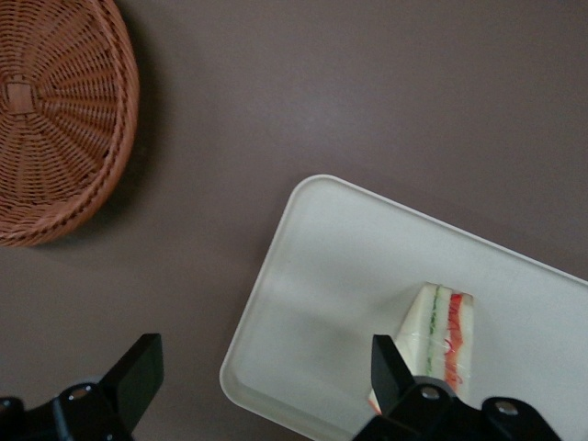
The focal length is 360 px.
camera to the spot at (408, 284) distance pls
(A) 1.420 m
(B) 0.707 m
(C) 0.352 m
C
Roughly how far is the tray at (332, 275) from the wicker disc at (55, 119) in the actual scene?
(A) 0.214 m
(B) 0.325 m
B
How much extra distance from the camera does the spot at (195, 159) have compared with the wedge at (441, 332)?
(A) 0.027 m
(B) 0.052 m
B
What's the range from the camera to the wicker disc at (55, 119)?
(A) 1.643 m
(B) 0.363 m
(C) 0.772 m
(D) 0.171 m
B
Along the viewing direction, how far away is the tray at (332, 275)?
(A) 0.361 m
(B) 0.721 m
A
